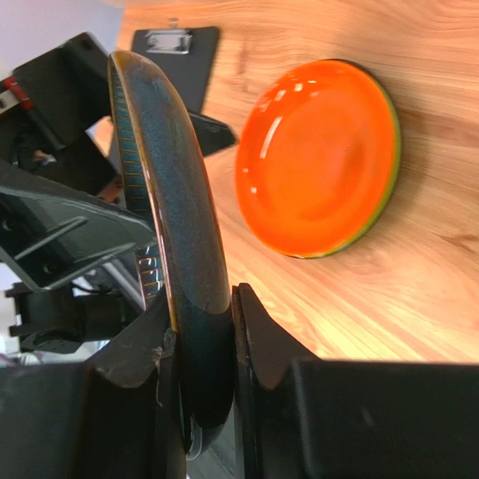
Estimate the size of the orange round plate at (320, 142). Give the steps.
True size ~ 14.9 cm
Edges: (273, 248), (362, 70)
Size in pixels = sqrt((362 - 273)**2 + (248 - 70)**2) = 199 px
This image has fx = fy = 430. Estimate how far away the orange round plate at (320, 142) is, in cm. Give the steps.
Distance = focal length * true size / size in pixels = 430 * 14.9 / 199 = 32.2 cm
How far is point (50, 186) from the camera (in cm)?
19.4
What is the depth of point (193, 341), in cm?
9.8
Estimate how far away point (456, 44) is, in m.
0.281
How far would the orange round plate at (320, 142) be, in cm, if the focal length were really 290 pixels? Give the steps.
Distance = focal length * true size / size in pixels = 290 * 14.9 / 199 = 21.7 cm
